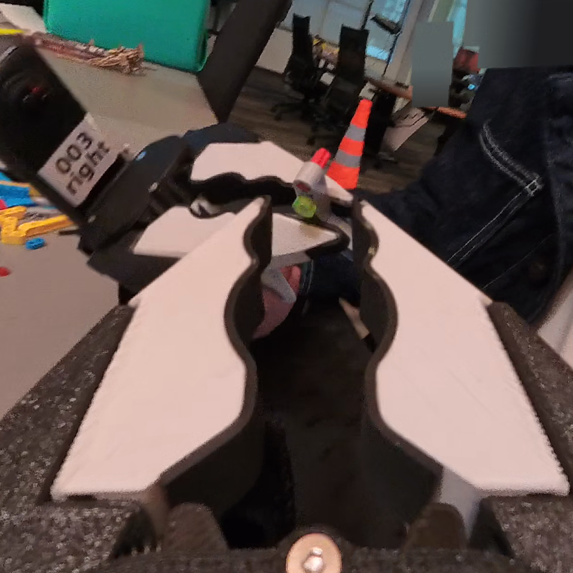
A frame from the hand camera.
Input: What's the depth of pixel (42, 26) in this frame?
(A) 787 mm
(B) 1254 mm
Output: (B) 1254 mm
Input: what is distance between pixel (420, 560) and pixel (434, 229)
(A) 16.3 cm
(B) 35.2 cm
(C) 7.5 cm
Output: (B) 35.2 cm
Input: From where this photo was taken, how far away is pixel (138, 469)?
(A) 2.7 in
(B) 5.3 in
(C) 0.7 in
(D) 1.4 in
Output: (A) 2.7 in
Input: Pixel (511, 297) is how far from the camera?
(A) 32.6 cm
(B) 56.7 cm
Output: (A) 32.6 cm
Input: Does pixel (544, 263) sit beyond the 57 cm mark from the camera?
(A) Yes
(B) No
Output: (B) No
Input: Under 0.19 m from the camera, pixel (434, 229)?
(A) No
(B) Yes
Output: (A) No
